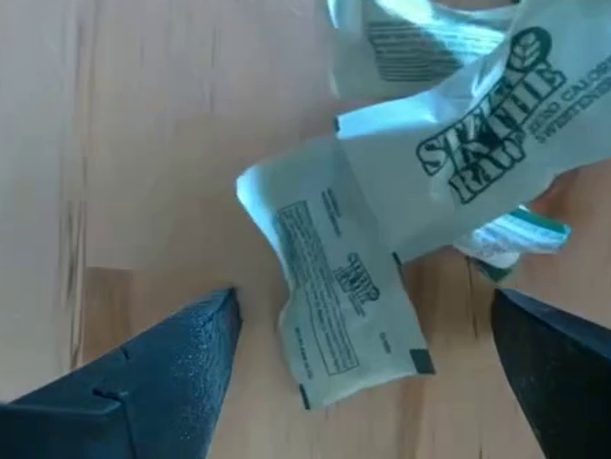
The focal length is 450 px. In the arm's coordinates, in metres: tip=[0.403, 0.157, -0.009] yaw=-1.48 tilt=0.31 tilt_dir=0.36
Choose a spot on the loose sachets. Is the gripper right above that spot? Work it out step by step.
Loose sachets: pixel (459, 187)
Going straight down, the gripper lands at: (371, 306)
Offset right in the picture ≈ 0.016 m
Offset up in the picture ≈ 0.028 m
Picture right, in the arm's axes = (cos(yaw), sin(yaw)) = (cos(-1.48), sin(-1.48)) = (0.091, -0.996)
Picture up, in the arm's axes = (-sin(yaw), cos(yaw)) = (0.996, 0.091)
Move = offset right × picture right + offset up × picture up = 0.016 × (0.091, -0.996) + 0.028 × (0.996, 0.091) = (0.029, -0.013) m
Target = tip + move = (0.403, 0.157) + (0.029, -0.013) = (0.432, 0.144) m
Length of the move = √(0.029² + (-0.013)²) = 0.032 m
Lined up (within 0.02 m)? 0.032 ≥ 0.02, so no
